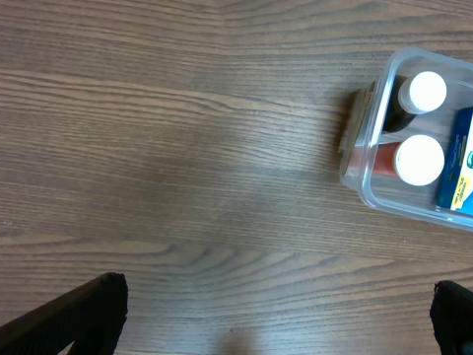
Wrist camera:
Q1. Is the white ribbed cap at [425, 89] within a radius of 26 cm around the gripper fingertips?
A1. yep

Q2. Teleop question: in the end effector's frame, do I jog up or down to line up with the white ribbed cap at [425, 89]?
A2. up

